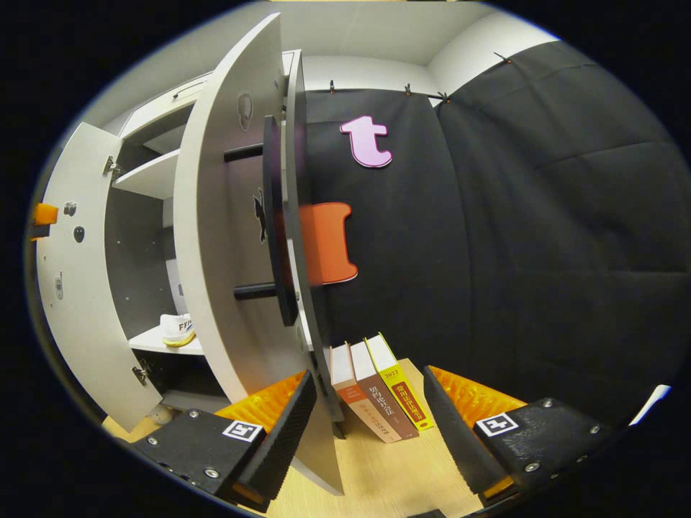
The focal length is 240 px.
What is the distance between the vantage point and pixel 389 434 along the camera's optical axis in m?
0.385

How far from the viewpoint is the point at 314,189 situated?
29.61 inches

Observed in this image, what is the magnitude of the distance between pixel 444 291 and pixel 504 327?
30.6 centimetres

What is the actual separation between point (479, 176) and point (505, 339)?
2.445 ft

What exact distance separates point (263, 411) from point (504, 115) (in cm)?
104.1

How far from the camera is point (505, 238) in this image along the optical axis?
0.673 m

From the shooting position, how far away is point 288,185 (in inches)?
11.31

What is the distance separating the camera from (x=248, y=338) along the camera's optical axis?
0.140 meters

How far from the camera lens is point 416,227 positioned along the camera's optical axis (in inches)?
31.75

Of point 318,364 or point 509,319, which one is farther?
point 509,319

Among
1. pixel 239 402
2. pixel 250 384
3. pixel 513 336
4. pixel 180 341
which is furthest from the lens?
pixel 513 336

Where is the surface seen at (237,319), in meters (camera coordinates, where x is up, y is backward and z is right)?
(-0.043, -0.130, -0.070)

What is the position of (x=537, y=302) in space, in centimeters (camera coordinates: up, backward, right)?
(-16.5, -56.3, 64.8)

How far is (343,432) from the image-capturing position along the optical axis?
456mm

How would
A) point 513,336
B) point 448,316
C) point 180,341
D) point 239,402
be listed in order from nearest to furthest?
point 239,402
point 180,341
point 513,336
point 448,316

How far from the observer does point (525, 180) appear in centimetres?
55.3

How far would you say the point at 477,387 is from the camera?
0.092m

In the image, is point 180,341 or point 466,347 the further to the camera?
point 466,347

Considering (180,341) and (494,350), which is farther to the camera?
(494,350)

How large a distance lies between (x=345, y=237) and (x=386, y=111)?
0.686 metres

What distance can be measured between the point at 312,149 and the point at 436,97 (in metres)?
0.806

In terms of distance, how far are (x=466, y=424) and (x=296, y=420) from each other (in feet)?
0.284

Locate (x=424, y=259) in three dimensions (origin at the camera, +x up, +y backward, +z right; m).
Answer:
(-0.001, -0.813, 0.291)
